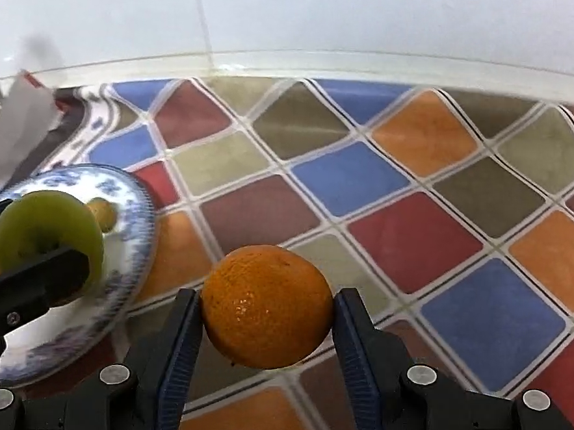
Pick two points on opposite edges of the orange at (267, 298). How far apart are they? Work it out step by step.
Actual span: about 3.7 cm
Opposite edges: (267, 245), (267, 368)
Apparent span = 368 - 245 = 123 px
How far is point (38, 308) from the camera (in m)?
0.12
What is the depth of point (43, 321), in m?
0.23
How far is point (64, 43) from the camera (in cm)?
40.8
